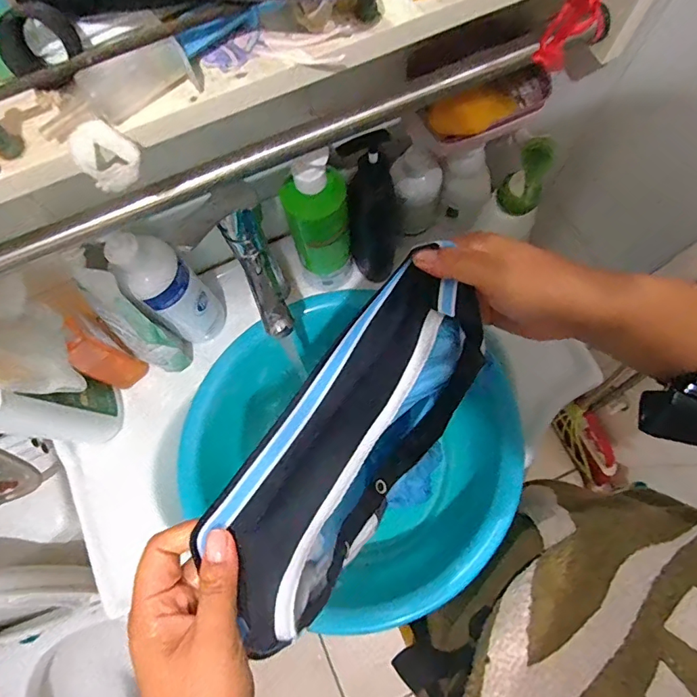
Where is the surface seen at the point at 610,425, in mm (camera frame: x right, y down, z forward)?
(693, 205, 1246)

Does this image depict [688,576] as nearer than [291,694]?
Yes

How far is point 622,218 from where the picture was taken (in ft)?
1.443

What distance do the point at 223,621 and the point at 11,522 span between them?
729 millimetres

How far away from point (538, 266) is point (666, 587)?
203mm

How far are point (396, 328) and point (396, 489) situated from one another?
0.276m

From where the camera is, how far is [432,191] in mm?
523

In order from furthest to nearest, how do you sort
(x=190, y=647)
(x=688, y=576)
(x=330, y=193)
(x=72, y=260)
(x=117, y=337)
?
(x=117, y=337)
(x=330, y=193)
(x=72, y=260)
(x=688, y=576)
(x=190, y=647)

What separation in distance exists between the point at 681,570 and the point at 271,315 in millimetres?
371

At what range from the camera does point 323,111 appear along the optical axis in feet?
1.509

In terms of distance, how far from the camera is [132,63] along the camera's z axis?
9.03 inches

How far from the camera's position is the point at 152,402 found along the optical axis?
1.953 ft

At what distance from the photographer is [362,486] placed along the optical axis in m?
0.341

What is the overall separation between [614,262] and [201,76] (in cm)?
41.7

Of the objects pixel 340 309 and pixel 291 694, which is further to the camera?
pixel 291 694

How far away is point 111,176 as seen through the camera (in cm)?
23.1

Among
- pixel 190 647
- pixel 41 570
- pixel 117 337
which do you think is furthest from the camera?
pixel 41 570

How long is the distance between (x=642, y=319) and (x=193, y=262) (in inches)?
18.28

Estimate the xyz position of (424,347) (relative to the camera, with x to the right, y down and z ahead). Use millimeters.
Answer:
(51, -1, 318)

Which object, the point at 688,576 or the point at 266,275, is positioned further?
the point at 266,275

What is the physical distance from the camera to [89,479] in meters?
0.558

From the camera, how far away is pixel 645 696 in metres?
0.246

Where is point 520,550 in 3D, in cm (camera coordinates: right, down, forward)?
(15.9, 18.6, 43.3)
